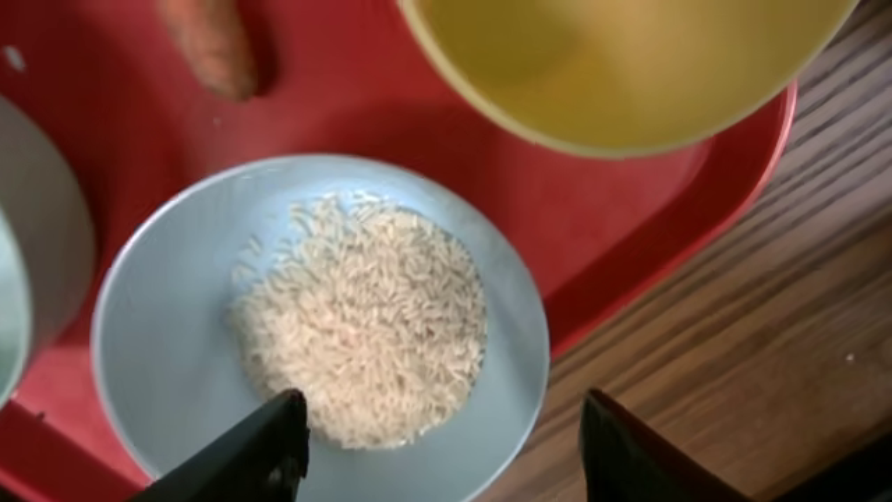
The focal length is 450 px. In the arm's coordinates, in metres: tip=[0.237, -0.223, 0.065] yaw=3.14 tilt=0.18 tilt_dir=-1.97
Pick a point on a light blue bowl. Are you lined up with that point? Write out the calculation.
Light blue bowl: pixel (167, 347)
Where the gripper would land: (431, 298)
Offset right in the picture ~ -0.082 m
Offset up in the picture ~ -0.009 m
Picture right, in the arm's axes = (cos(yaw), sin(yaw)) = (cos(3.14), sin(3.14)) = (-1.000, 0.002)
Picture up, in the arm's axes = (-sin(yaw), cos(yaw)) = (-0.002, -1.000)
Move = offset right * picture right + offset up * picture up = -0.082 * (-1.000, 0.002) + (-0.009) * (-0.002, -1.000) = (0.082, 0.009) m
New position = tip + move = (0.237, -0.223) + (0.082, 0.009) = (0.319, -0.214) m
Length of the move = sqrt(0.082**2 + 0.009**2) = 0.082 m
Lined up (within 0.02 m)? 0.082 >= 0.02, so no
